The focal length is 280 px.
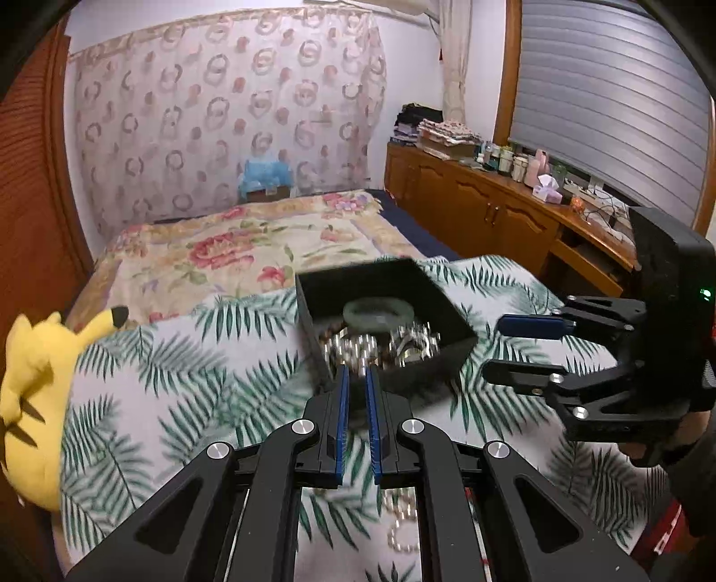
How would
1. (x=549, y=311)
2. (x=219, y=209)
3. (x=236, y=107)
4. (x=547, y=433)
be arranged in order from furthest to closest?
(x=219, y=209)
(x=236, y=107)
(x=549, y=311)
(x=547, y=433)

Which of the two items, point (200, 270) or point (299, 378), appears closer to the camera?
point (299, 378)

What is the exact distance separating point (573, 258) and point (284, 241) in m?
1.233

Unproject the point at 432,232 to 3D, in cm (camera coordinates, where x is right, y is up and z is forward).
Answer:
(51.7, 50.3, 181.6)

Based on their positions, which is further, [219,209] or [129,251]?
[219,209]

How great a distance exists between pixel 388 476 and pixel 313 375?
0.183 m

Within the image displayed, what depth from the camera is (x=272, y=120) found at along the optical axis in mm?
1536

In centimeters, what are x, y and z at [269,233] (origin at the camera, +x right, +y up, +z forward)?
(-35.7, 28.7, 105.2)

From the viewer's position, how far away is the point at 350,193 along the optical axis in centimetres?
141.1

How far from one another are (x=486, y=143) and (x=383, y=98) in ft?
2.776

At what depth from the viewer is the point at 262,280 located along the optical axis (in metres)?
0.807

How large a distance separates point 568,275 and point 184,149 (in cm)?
246.9

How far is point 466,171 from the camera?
1.380m

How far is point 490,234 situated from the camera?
135.1 centimetres

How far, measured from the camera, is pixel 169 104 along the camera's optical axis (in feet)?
3.614

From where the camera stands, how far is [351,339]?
0.801 ft

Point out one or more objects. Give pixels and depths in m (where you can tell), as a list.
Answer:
- pearl necklace (353, 347)
- green bangle (381, 310)
- yellow plush (31, 403)
- floral bed (233, 250): 0.941 m
- black open box (452, 319): 0.242 m

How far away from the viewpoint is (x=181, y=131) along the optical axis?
126.6cm
